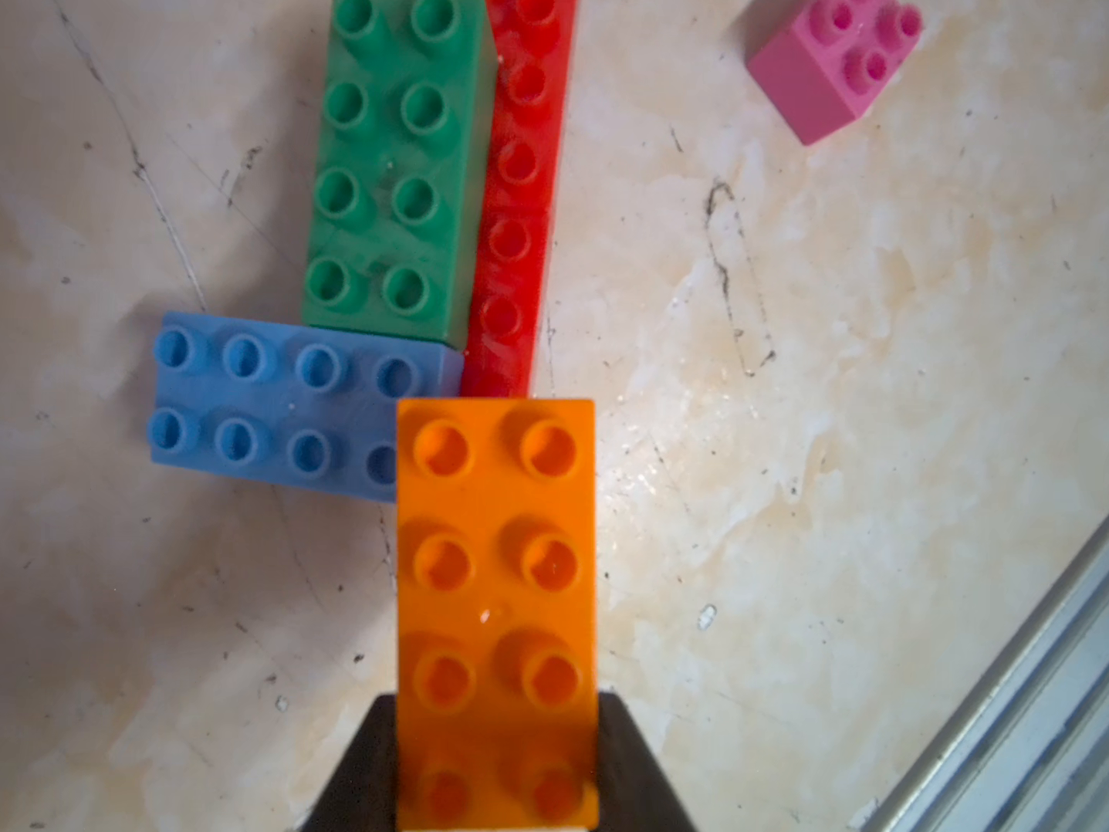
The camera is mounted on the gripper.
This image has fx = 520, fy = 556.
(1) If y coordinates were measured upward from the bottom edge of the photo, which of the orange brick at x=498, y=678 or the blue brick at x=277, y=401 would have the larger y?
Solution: the blue brick
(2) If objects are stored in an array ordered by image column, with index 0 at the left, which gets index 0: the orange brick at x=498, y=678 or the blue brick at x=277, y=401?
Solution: the blue brick
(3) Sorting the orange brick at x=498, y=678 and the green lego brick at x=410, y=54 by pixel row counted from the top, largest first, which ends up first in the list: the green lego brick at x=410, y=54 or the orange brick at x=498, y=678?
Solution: the orange brick
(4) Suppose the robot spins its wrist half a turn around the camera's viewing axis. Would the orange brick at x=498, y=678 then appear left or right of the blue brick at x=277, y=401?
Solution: left
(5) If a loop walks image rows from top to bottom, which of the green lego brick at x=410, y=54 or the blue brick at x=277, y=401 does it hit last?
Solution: the blue brick
